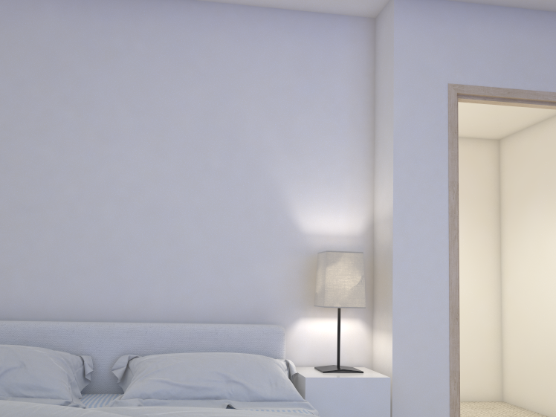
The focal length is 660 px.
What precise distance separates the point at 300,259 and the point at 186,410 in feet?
4.30

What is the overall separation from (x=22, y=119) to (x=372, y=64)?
1.86 metres

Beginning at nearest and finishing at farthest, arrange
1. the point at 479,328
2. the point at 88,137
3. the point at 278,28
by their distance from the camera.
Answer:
the point at 88,137 → the point at 278,28 → the point at 479,328

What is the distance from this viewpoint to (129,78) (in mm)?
3385

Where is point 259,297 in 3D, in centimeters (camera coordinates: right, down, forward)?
(-10, 46, 337)

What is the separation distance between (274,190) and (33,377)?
148 cm

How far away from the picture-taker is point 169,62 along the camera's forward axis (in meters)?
3.43

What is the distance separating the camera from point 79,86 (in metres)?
3.34

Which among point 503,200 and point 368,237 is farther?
point 503,200

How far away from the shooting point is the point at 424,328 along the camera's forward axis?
3.19 metres

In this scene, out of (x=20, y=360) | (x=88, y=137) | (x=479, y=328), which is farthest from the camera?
(x=479, y=328)

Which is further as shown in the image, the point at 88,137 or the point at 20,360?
the point at 88,137

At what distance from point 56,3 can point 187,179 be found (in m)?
1.12

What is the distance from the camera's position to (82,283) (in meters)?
3.23

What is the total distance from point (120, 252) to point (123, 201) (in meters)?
0.26

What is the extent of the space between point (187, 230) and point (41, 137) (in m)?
0.86

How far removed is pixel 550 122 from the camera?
5.61 m

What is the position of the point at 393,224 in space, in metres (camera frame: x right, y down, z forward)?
(0.57, 0.08, 3.23)

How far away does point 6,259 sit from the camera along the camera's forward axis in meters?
3.18

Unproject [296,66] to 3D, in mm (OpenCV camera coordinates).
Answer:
(102, -764, 3552)

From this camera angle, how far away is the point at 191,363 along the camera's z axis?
9.29 ft

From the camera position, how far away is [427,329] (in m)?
3.19

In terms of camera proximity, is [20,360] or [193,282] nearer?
[20,360]
